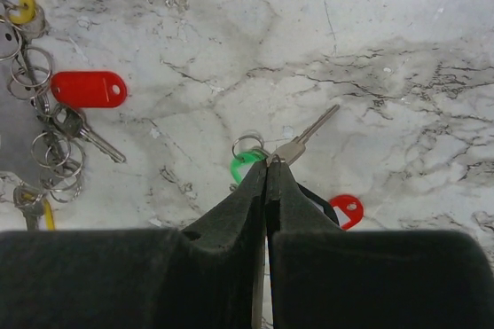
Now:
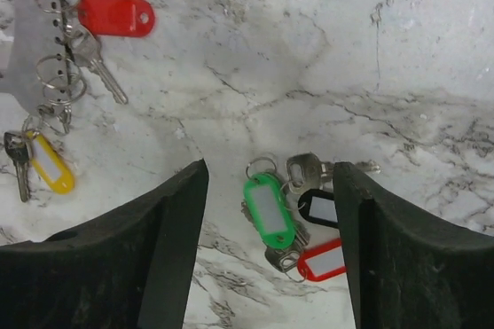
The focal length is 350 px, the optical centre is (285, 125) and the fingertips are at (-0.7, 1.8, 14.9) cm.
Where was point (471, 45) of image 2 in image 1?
out of view
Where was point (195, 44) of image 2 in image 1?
[146, 42]
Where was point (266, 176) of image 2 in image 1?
[251, 154]
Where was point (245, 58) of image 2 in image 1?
[198, 47]
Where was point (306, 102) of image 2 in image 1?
[268, 78]
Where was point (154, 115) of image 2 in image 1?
[126, 120]
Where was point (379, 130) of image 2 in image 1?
[345, 92]
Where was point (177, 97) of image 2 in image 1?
[143, 99]
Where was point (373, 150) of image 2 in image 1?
[344, 113]
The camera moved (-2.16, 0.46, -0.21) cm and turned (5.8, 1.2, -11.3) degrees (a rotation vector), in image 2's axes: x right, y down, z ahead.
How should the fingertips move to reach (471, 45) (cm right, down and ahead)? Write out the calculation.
Match in image 1: out of view, so can't triangulate
Estimated depth ≈ 17.0 cm
Right of the camera = (x − centre x) × depth / focal length = (471 − 285) × 17.0 / 350 = 9.0 cm
Down from the camera = (y − centre y) × depth / focal length = (45 − 125) × 17.0 / 350 = -3.9 cm
Offset = (right, down, depth) − fingertips = (9.0, -3.9, 17.0) − (-0.7, 1.8, 14.9) = (9.7, -5.7, 2.1) cm
Is that point where the fingertips would close? no
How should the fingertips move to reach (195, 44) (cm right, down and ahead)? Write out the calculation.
Match in image 1: (146, 42)
Lens distortion: small
Corrected for the turn = (146, 42) rotated by (-5.8, -1.2, 11.3) degrees = (156, 52)
Parallax in x = 156 − 195 = -39 px
Pixels from centre = 156 − 285 = -129 px
Depth = (focal length × move right − pixels from centre × move ahead) / parallax = (350 × (-2.16) − (-129) × (-0.21)) / (-39) = (-756 − 27.09) / (-39) = -783.09 / (-39) = 20.1 cm
Right of the camera = (x − centre x) × depth / focal length = (195 − 285) × 20.1 / 350 = -5.2 cm
Down from the camera = (y − centre y) × depth / focal length = (44 − 125) × 20.1 / 350 = -4.7 cm
Offset = (right, down, depth) − fingertips = (-5.2, -4.7, 20.1) − (-0.7, 1.8, 14.9) = (-4.5, -6.5, 5.2) cm
Is that point where the fingertips would close? no
